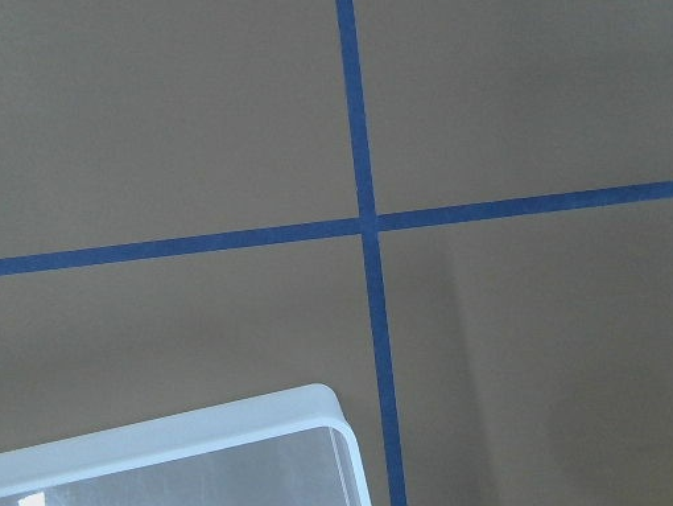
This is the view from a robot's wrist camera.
How far from the point at column 473, row 390 is the point at column 354, row 245 in centimetres? Answer in a sentence. A straight line from the point at column 354, row 245 to the point at column 473, row 390 would be 11.1 centimetres long.
Quick one: depth of the point at column 524, row 309 in centimetres? Answer in a sentence. The photo places the point at column 524, row 309 at a depth of 36.2 centimetres.
What distance is the point at column 358, row 167 from the camera at in centimetres? Answer in a sentence. The range from the camera to the point at column 358, row 167 is 35.6 centimetres.
Tell me how far into the scene the point at column 339, row 155 sits, measured from the camera. Measure in centimetres. Answer in a sentence. Measured from the camera, the point at column 339, row 155 is 35.5 centimetres away.
Estimate depth: the point at column 473, row 390. Measure in centimetres. Answer in a sentence. Measured from the camera, the point at column 473, row 390 is 36.3 centimetres away.
20 centimetres: is the point at column 573, row 62 farther than that from the camera? Yes or no? Yes
Estimate depth: the point at column 354, row 245. Measure in centimetres. Answer in a sentence. Measured from the camera, the point at column 354, row 245 is 35.7 centimetres away.
What's the camera depth reading for the point at column 445, row 295 in centimetres? Answer in a sentence. The z-distance from the camera to the point at column 445, row 295 is 36.0 centimetres.
